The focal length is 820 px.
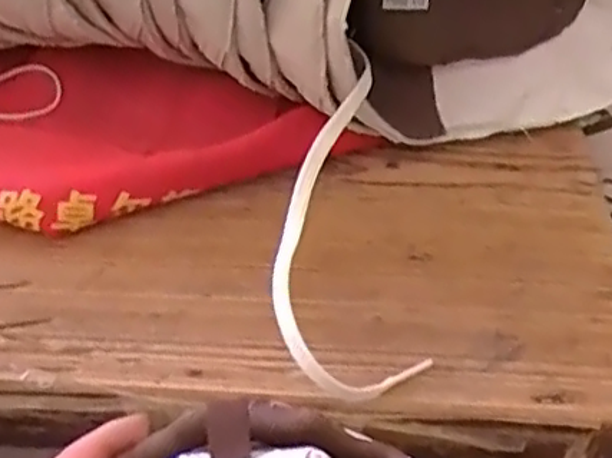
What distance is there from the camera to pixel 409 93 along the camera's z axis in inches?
17.66

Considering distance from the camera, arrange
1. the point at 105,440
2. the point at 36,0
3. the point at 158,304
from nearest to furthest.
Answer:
the point at 105,440 → the point at 158,304 → the point at 36,0

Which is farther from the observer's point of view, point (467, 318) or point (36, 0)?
point (36, 0)

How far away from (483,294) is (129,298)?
0.548 ft

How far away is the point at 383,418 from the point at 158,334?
10.7cm

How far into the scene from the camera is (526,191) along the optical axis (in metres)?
0.438

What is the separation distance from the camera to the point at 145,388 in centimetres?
35.3

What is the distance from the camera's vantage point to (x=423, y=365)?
36.3 cm

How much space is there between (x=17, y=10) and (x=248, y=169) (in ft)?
0.503

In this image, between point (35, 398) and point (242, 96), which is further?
point (242, 96)

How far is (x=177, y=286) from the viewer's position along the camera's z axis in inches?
15.21

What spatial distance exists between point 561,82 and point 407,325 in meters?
0.182

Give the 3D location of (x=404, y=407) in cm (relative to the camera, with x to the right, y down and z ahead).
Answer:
(4.2, 7.6, 35.2)

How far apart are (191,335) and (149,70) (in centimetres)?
17.3

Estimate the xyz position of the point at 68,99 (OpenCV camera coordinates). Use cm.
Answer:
(-13.3, -7.3, 45.9)

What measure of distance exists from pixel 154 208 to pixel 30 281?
0.070m

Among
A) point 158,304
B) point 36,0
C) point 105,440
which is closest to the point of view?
point 105,440

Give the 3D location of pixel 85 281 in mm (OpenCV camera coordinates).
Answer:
(-104, 25, 387)

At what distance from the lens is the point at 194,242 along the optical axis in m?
0.407

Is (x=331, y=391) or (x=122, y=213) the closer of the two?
(x=331, y=391)

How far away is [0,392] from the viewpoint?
1.139 ft

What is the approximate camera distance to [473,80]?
46.4 centimetres

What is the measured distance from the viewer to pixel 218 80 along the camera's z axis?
47.0cm
